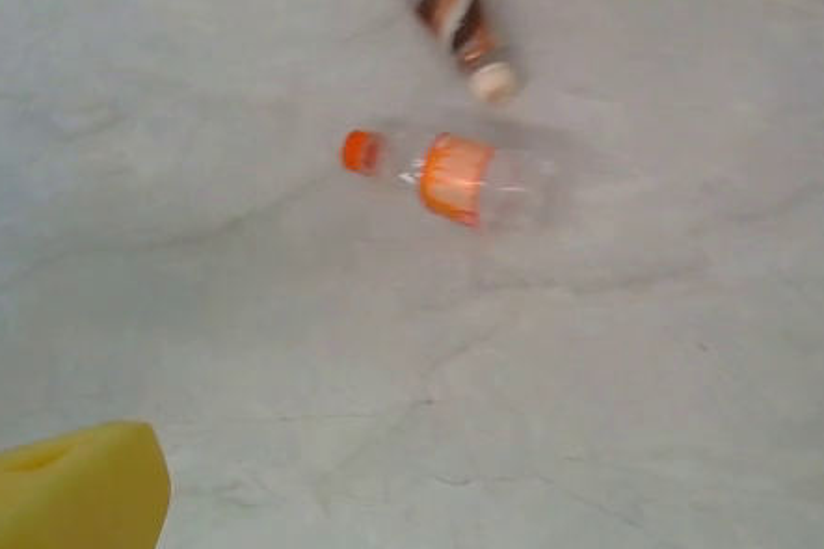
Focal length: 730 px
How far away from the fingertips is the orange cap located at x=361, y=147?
I'd put it at 0.428 m.

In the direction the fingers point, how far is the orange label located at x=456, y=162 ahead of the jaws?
That'd be 0.356 m.

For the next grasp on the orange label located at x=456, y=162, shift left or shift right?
Should be left.

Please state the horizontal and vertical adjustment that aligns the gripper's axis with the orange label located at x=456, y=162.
Move 0.041 m left and 0.125 m down.

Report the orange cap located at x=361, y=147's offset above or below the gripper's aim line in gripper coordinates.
You'd move 0.130 m down.

